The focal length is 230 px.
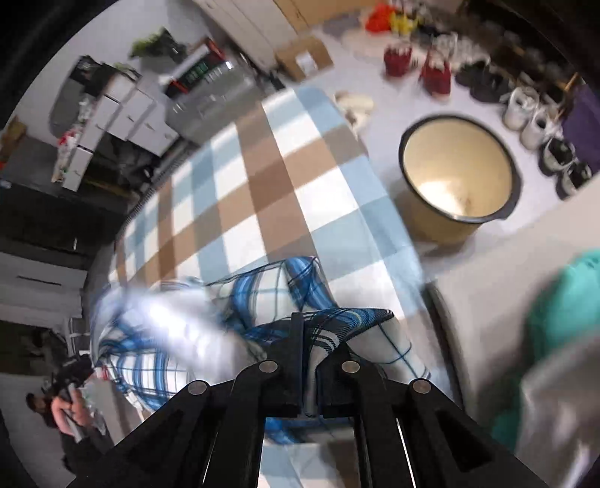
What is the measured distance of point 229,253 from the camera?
319 mm

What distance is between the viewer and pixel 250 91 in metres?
0.82

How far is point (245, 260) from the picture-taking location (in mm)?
304

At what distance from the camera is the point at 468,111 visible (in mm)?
548

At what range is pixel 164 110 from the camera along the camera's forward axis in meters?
0.89

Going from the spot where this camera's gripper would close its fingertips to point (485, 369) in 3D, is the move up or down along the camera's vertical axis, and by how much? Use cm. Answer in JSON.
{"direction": "down", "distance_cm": 4.9}

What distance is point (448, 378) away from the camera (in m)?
0.18

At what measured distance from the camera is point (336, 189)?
26.3 cm

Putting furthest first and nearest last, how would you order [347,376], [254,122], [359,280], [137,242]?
[137,242] → [254,122] → [359,280] → [347,376]

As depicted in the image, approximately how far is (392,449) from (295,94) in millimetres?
443

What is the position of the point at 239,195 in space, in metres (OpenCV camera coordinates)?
(-0.103, -0.097, 0.331)

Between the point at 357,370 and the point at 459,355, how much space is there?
125mm

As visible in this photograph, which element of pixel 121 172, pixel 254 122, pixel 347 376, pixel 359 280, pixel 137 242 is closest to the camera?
pixel 347 376

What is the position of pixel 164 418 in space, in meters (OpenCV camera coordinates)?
(-0.044, 0.048, 0.048)

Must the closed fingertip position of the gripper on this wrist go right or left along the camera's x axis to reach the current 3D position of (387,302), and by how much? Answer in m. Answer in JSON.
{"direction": "right", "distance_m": 0.079}

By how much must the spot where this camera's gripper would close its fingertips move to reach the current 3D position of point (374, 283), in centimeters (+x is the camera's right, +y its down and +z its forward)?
(6.7, -1.3, 9.8)

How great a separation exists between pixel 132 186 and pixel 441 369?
6.386 ft

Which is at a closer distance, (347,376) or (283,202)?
(347,376)

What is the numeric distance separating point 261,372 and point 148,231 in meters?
0.53

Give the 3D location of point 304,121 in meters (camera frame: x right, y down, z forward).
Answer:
(-0.004, -0.208, 0.304)

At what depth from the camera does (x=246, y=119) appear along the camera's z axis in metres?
0.37

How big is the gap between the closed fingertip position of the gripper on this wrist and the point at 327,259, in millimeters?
132

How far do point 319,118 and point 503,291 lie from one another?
0.31m

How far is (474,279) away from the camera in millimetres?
150

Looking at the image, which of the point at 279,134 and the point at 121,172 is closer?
the point at 279,134

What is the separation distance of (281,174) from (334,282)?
0.17 meters

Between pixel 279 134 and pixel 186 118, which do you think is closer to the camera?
pixel 279 134
